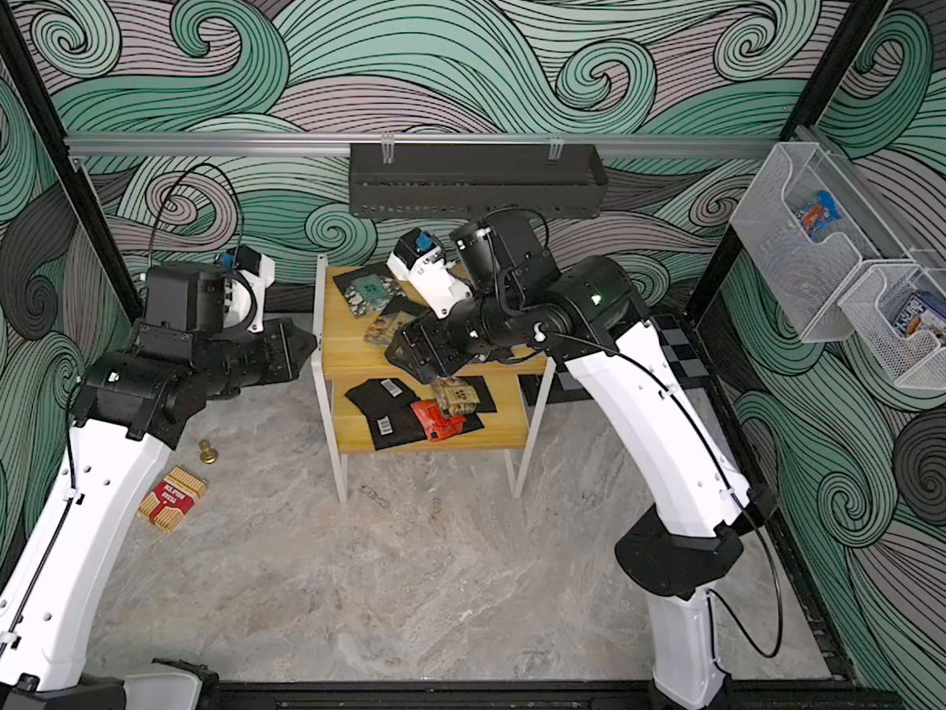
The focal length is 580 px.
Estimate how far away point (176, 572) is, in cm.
88.6
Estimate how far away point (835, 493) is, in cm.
88.8
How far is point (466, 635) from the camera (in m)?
0.828
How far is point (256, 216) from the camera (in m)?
1.102
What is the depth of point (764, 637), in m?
0.825
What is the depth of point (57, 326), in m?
0.992
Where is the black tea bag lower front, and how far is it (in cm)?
(401, 425), 86.0 cm
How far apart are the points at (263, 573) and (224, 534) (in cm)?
9.5
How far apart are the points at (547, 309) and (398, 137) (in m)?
0.611
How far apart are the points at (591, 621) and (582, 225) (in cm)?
69.9
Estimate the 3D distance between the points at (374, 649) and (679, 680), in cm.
38.8
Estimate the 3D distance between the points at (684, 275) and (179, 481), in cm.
105.8
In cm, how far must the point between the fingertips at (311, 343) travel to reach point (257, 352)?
11.8
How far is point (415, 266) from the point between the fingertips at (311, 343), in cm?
17.7
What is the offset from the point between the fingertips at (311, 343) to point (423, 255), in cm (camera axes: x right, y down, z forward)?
12.8, -8.6, -10.6
